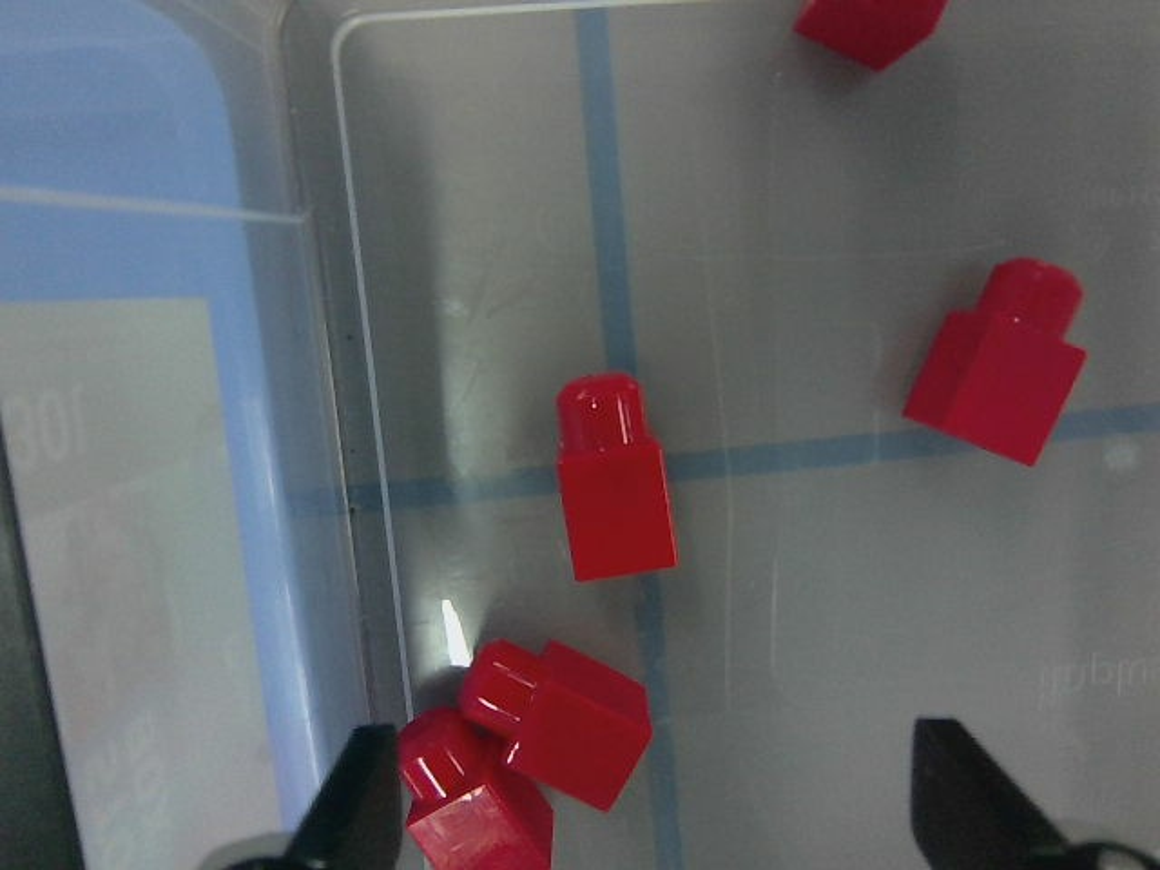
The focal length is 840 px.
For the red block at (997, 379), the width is 4.1 centimetres.
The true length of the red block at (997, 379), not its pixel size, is 5.7 centimetres.
